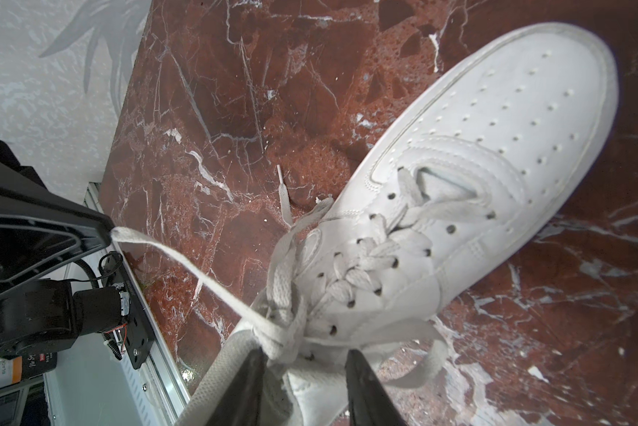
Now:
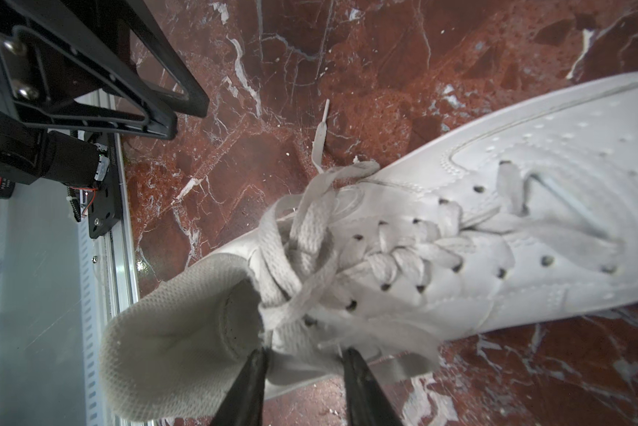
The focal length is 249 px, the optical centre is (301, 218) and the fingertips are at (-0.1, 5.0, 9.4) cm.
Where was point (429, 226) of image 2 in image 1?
[366, 242]
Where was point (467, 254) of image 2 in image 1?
[396, 251]
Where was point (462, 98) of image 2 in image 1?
[372, 119]
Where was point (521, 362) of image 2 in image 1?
[514, 302]
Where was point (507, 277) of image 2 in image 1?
[433, 253]
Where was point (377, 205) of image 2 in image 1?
[332, 239]
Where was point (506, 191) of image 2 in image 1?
[406, 191]
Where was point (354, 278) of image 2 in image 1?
[324, 309]
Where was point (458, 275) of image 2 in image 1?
[399, 269]
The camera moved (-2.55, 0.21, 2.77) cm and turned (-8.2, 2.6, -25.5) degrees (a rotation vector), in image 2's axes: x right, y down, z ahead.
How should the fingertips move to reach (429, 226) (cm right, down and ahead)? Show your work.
Same point in image 1: (366, 242)
Lens distortion: small
Corrected for the turn = (366, 242) rotated by (8.2, -2.6, 25.5) degrees = (345, 230)
Shift in x = 345 - 429 = -84 px
Pixels from centre = 345 - 301 = 44 px
Depth = (focal length * move right - pixels from centre * move ahead) / shift = (249 * (-2.55) - 44 * 2.77) / (-84) = (-634.95 - 121.88) / (-84) = -756.83 / (-84) = 9.0 cm
Right of the camera = (x - centre x) * depth / focal length = (429 - 301) * 9.0 / 249 = 4.6 cm
Down from the camera = (y - centre y) * depth / focal length = (226 - 218) * 9.0 / 249 = 0.3 cm
Offset = (right, down, depth) - fingertips = (4.6, 0.3, 9.0) - (-0.1, 5.0, 9.4) = (4.7, -4.7, -0.4) cm
Is that point where the fingertips would close? no
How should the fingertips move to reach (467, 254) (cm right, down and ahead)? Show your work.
Same point in image 1: (396, 251)
Lens distortion: small
Corrected for the turn = (396, 251) rotated by (8.2, -2.6, 25.5) degrees = (367, 250)
Shift in x = 367 - 467 = -100 px
Pixels from centre = 367 - 301 = 66 px
Depth = (focal length * move right - pixels from centre * move ahead) / shift = (249 * (-2.55) - 66 * 2.77) / (-100) = (-634.95 - 182.82) / (-100) = -817.77 / (-100) = 8.2 cm
Right of the camera = (x - centre x) * depth / focal length = (467 - 301) * 8.2 / 249 = 5.5 cm
Down from the camera = (y - centre y) * depth / focal length = (254 - 218) * 8.2 / 249 = 1.2 cm
Offset = (right, down, depth) - fingertips = (5.5, 1.2, 8.2) - (-0.1, 5.0, 9.4) = (5.6, -3.8, -1.2) cm
Is that point where the fingertips would close? no
